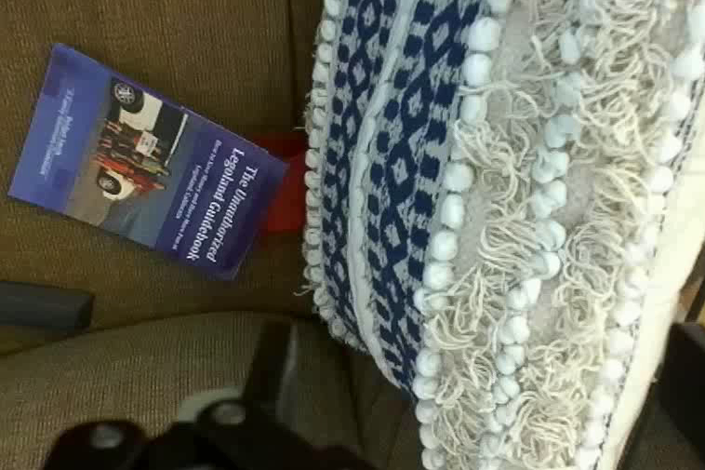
Compute the real length of the book.
Options: 23 cm | 12 cm
23 cm
